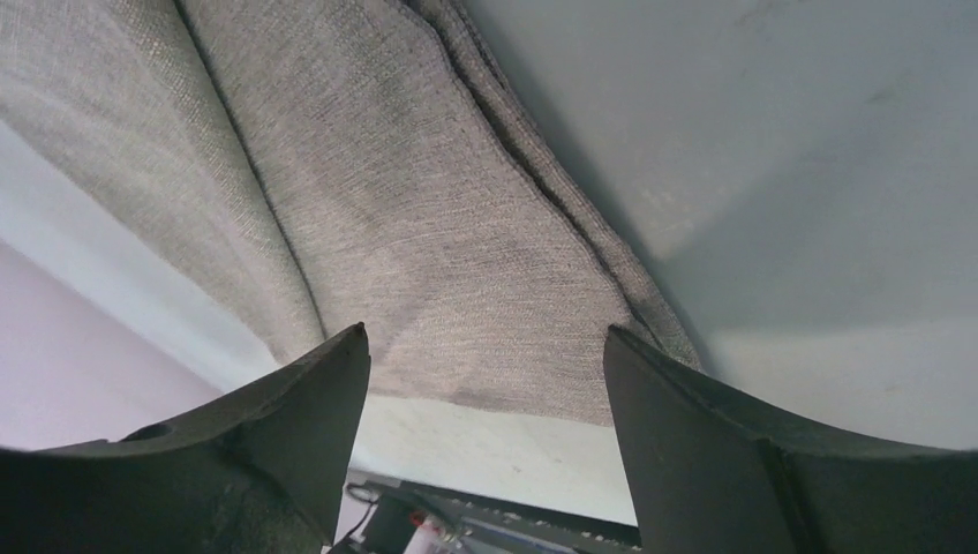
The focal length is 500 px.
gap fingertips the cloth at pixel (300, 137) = 8.1 cm
